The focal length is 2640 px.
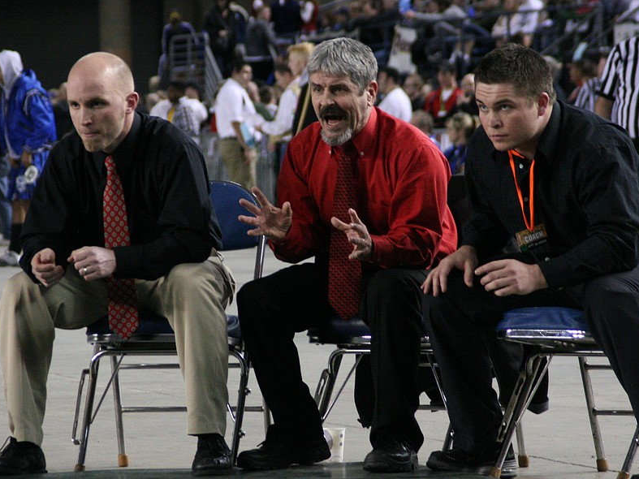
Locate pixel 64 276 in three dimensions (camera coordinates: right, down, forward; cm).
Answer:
(-76, 11, 791)

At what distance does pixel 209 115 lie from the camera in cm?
3720

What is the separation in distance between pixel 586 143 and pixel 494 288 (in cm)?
49

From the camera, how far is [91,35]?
6160cm

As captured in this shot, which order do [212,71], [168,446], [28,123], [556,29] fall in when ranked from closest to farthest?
[168,446] → [28,123] → [556,29] → [212,71]

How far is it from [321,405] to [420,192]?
896mm

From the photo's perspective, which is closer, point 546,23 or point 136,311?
point 136,311

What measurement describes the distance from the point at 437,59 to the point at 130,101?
27.0 meters

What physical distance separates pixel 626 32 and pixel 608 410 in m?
20.9

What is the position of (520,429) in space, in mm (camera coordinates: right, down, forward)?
(605, 574, 7985)

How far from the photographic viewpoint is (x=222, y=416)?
25.1 ft

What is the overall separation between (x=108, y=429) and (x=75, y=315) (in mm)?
1611

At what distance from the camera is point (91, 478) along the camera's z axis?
25.1 ft

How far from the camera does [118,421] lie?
27.5 ft

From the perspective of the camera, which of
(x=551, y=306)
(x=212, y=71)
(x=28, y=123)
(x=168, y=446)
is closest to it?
(x=551, y=306)

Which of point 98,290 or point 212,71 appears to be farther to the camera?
point 212,71

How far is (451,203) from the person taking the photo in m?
9.15

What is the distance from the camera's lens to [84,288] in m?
7.95

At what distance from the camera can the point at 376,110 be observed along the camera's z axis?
27.5ft

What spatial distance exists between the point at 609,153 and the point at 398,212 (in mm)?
904

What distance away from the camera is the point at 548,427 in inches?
362

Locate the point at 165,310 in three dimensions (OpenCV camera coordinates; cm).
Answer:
(-46, 21, 782)

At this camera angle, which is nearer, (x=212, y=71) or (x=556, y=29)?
(x=556, y=29)
